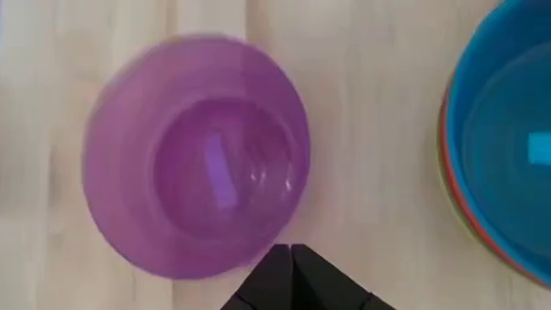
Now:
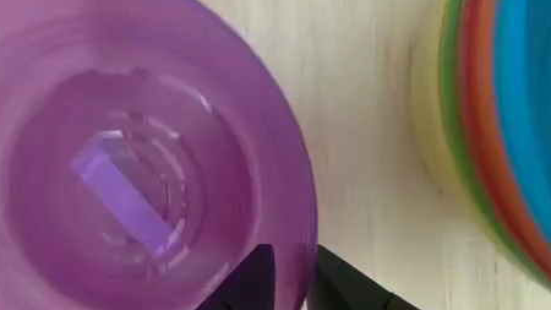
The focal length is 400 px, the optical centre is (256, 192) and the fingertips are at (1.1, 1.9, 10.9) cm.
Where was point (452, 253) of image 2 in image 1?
[478, 257]
